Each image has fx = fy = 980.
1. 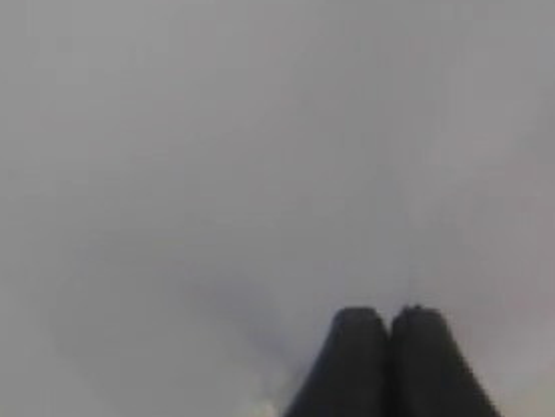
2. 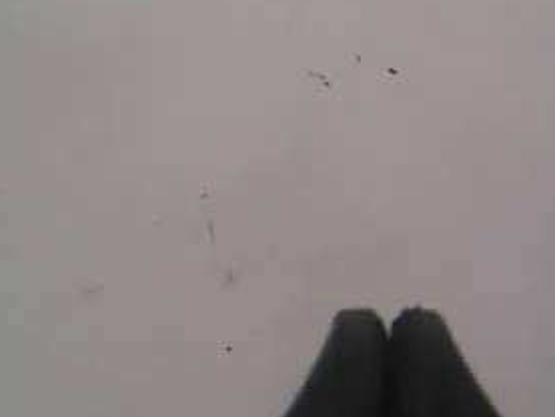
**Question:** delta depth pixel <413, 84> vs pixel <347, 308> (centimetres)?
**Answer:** 5.4

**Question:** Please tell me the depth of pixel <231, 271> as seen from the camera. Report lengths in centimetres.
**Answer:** 27.3

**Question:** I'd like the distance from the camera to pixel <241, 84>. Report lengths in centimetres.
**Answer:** 31.8

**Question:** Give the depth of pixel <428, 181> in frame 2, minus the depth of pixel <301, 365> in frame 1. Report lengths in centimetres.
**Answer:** 15.6

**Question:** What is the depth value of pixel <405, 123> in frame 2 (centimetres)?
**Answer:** 30.8

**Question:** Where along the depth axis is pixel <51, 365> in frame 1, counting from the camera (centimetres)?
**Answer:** 13.0

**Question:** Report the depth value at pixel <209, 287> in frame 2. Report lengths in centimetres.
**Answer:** 26.9

